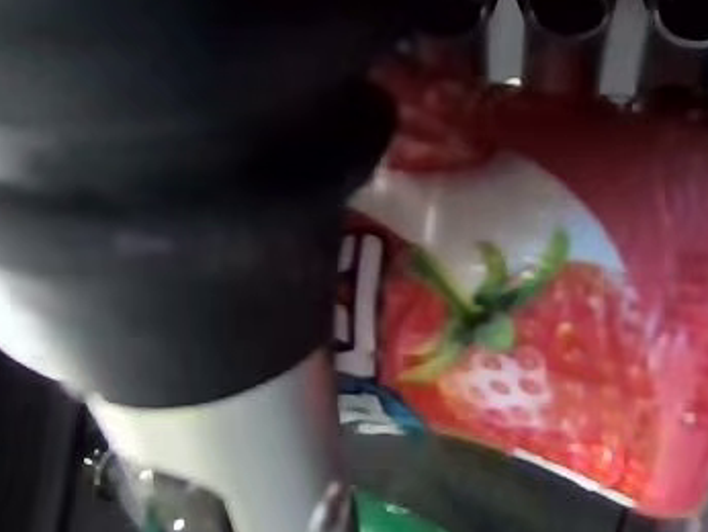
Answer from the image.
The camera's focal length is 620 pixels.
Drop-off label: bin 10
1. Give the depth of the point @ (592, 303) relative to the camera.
about 7.8 cm
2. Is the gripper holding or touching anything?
It's not clear from this view.
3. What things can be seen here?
A black and white cylindrical part, a red package with a strawberry picture, and a bit of something green at the bottom.
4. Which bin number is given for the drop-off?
Bin 10
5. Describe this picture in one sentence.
A blurry close-up shows a black and white cylindrical part in front of a shiny red package with a strawberry printed on it.
